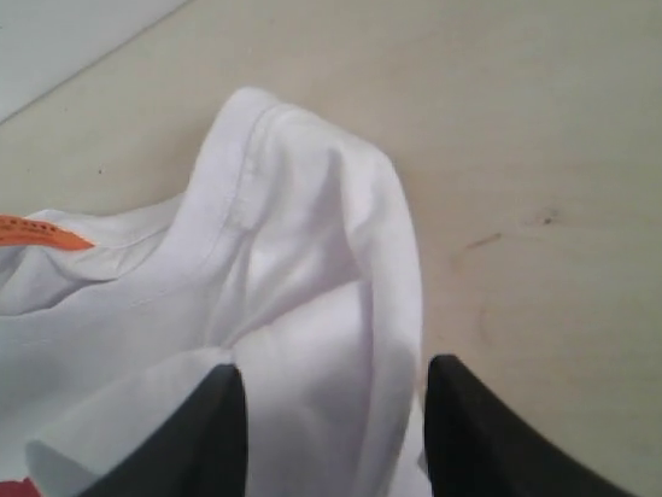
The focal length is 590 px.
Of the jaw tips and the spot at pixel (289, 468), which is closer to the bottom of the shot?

the spot at pixel (289, 468)

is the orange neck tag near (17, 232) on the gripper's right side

no

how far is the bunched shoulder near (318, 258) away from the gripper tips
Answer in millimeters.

55 mm

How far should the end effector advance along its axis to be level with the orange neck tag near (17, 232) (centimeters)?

10.2 cm

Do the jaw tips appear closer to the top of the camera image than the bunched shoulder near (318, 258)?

no

